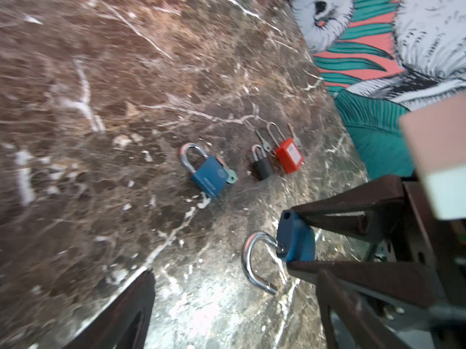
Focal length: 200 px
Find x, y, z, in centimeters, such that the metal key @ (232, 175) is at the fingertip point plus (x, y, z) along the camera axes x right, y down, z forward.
[-0.1, -4.3, 16.5]
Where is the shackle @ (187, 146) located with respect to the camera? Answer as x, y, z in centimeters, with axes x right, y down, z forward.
[-5.1, -2.4, 22.2]
